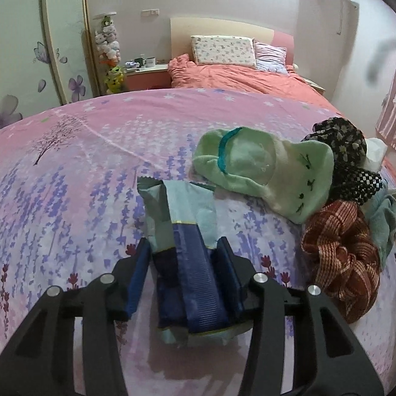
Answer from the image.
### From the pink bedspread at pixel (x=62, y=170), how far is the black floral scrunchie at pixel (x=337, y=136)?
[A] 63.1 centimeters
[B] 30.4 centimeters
[B] 30.4 centimeters

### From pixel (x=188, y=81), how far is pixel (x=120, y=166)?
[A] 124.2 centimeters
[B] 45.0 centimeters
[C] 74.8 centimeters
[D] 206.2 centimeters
[A] 124.2 centimeters

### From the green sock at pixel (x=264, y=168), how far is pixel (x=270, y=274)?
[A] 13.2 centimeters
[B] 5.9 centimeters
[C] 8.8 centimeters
[C] 8.8 centimeters

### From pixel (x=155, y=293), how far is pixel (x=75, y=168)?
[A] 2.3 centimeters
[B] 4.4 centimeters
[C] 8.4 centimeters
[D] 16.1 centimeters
[D] 16.1 centimeters

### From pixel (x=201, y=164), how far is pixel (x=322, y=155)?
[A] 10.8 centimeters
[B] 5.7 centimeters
[A] 10.8 centimeters

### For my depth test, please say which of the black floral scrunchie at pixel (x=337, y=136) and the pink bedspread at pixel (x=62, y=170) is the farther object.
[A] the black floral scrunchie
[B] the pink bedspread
[B] the pink bedspread

